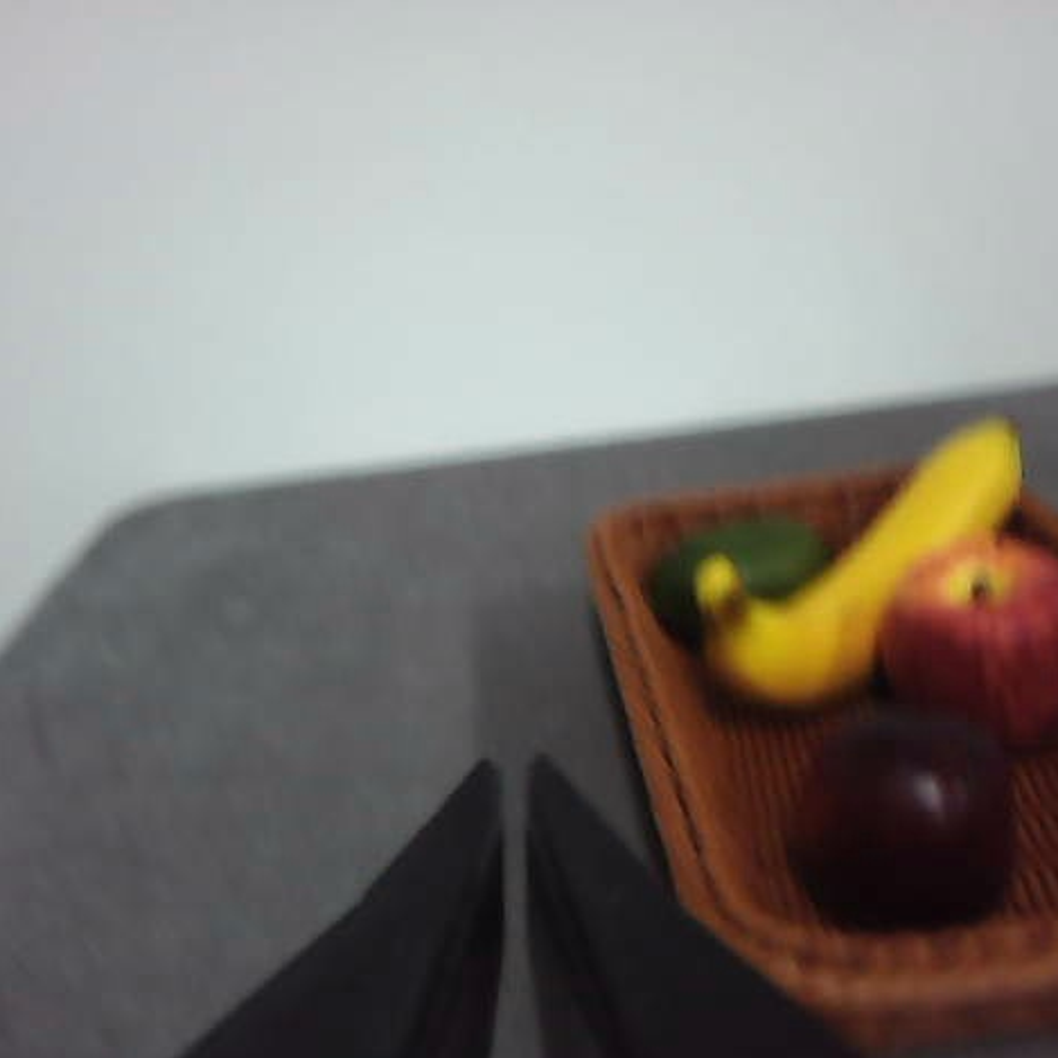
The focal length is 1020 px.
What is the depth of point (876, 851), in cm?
28.8
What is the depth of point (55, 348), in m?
0.71
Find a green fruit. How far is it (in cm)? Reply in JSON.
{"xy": [774, 549], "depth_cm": 44.1}
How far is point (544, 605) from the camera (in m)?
0.54
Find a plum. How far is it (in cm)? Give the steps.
Pixel: (903, 815)
Edge pixels: (790, 821), (1011, 821)
Size in pixels = 1011 − 790 = 221 px
Physical size ≈ 6.4 cm
Depth = focal length × physical size ÷ size in pixels = 1020 × 6.4 ÷ 221 = 29.5 cm
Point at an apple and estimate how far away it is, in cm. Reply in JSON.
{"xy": [986, 635], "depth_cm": 34.2}
